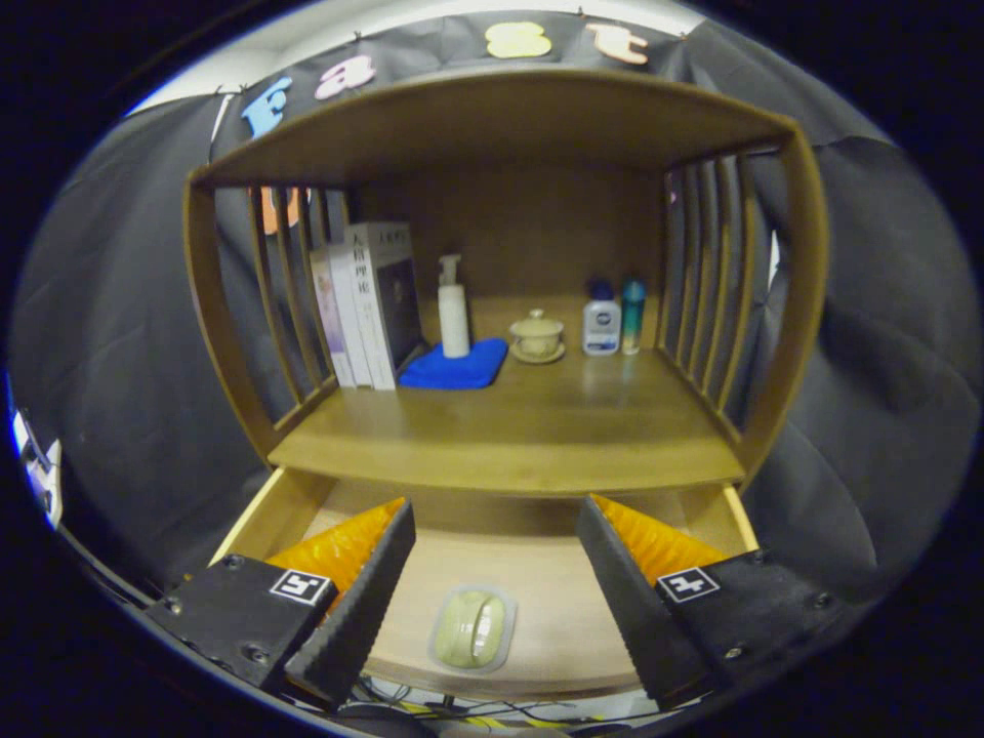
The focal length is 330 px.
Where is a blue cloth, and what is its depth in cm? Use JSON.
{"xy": [453, 366], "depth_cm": 49.8}
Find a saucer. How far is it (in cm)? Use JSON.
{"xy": [539, 357], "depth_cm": 51.2}
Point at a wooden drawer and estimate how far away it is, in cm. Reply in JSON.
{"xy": [554, 575], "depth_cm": 27.6}
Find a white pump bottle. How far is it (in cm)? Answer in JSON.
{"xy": [453, 308], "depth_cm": 51.8}
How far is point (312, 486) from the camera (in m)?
0.364
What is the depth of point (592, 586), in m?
0.255
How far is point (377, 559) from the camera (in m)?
0.089
